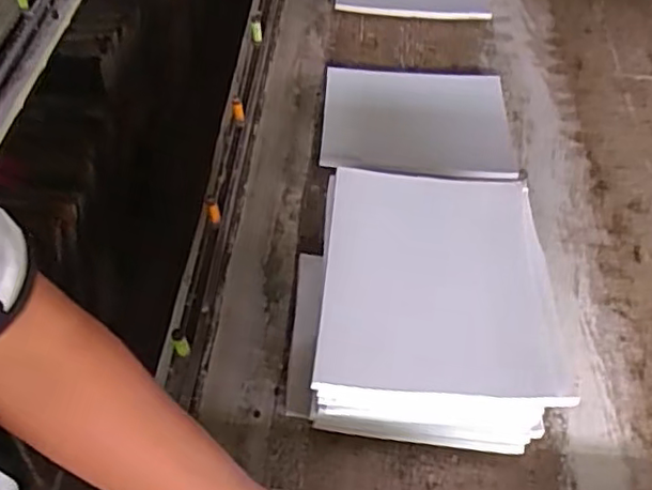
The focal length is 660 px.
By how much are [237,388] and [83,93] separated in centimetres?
113.6

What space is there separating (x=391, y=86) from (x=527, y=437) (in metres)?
0.56

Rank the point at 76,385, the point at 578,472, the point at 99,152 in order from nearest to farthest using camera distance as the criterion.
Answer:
1. the point at 76,385
2. the point at 578,472
3. the point at 99,152

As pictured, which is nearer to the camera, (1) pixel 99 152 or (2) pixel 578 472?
(2) pixel 578 472

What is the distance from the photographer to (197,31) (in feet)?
5.98

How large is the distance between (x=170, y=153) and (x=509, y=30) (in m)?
0.88

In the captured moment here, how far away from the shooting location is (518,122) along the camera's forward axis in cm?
96.8

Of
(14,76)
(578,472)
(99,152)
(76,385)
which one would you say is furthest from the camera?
(99,152)

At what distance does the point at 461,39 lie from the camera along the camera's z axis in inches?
42.77

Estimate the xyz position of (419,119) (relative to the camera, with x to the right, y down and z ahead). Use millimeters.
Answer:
(137, -184, 967)

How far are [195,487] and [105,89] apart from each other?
4.434 feet

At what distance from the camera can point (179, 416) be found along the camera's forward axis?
0.49 m

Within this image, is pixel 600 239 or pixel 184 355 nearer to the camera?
pixel 184 355

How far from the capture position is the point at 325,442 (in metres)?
0.68

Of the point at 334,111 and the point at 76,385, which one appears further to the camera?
the point at 334,111

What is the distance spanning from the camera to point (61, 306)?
439 mm

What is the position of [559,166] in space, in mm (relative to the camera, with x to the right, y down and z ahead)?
(325, -109, 917)

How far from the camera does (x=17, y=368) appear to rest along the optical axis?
0.42 metres

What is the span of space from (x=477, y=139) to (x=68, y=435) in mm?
688

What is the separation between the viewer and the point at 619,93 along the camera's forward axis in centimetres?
100.6

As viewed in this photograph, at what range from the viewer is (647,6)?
1.12 m

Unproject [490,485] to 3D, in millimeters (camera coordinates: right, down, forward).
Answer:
(163, 239, 655)

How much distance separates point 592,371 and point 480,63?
530 millimetres
